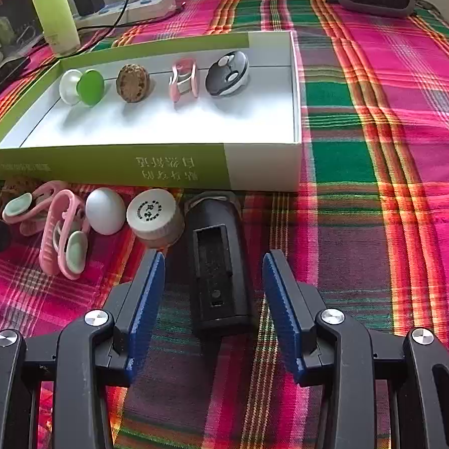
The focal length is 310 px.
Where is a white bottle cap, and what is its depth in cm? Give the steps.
Position in the image: (153, 215)
Edges: (135, 196), (177, 239)
Size in the image = √((177 − 135)² + (239 − 196)²) = 60 px
True size ≈ 3.1 cm
Depth = focal length × true size ÷ size in the image = 310 × 3.1 ÷ 60 = 16.0 cm
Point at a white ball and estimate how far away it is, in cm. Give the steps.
Position in the image: (105, 209)
Edges: (104, 188), (104, 235)
Size in the image = 235 − 188 = 47 px
True size ≈ 2.6 cm
Depth = focal length × true size ÷ size in the image = 310 × 2.6 ÷ 47 = 17.1 cm
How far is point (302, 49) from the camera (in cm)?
28.3
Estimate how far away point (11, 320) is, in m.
0.139
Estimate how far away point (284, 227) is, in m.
0.154
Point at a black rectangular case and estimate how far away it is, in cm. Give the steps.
Position in the image: (218, 271)
Edges: (191, 267), (245, 261)
Size in the image = √((245 − 191)² + (267 − 261)²) = 54 px
True size ≈ 2.2 cm
Depth = focal length × true size ÷ size in the image = 310 × 2.2 ÷ 54 = 12.6 cm
